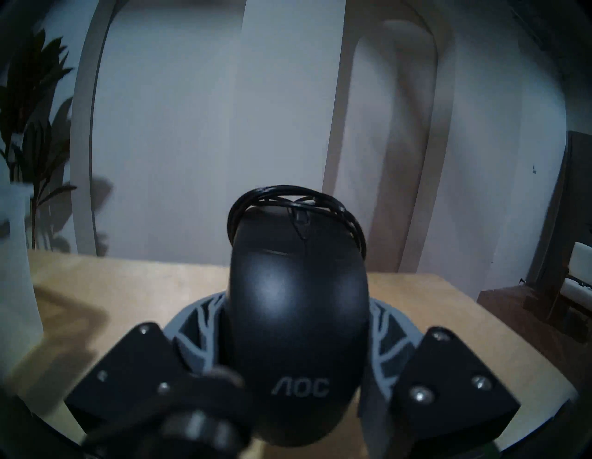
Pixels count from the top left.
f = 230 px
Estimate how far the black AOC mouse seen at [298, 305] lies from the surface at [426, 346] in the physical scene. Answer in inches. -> Close to 1.7 inches.
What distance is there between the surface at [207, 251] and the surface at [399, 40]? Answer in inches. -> Straight line: 72.3 inches.
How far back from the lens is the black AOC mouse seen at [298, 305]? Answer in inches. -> About 3.1 inches from the camera.
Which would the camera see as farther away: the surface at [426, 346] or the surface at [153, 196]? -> The more distant is the surface at [153, 196].
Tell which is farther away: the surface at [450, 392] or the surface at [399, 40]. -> Farther: the surface at [399, 40]
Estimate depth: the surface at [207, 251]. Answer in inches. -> 53.3 inches from the camera.
